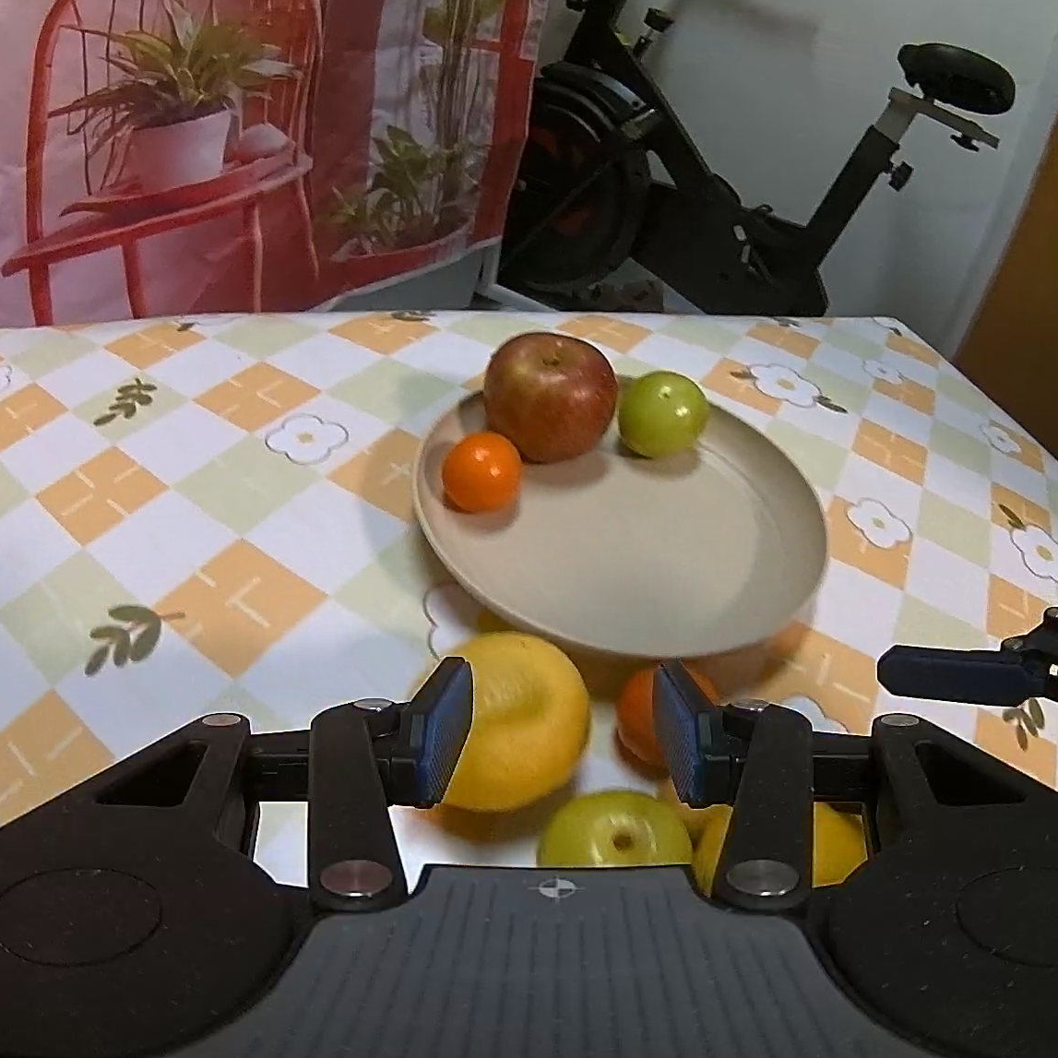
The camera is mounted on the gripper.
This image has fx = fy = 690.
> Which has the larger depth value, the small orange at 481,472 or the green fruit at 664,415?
The green fruit.
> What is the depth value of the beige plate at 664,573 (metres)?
Approx. 0.315 m.
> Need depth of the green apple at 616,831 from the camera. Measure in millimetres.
Approx. 182 mm.
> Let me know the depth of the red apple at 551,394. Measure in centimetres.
Approx. 31.8 cm.
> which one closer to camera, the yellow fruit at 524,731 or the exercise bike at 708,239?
The yellow fruit.
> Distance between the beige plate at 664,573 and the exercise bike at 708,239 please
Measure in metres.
Approx. 1.105 m.
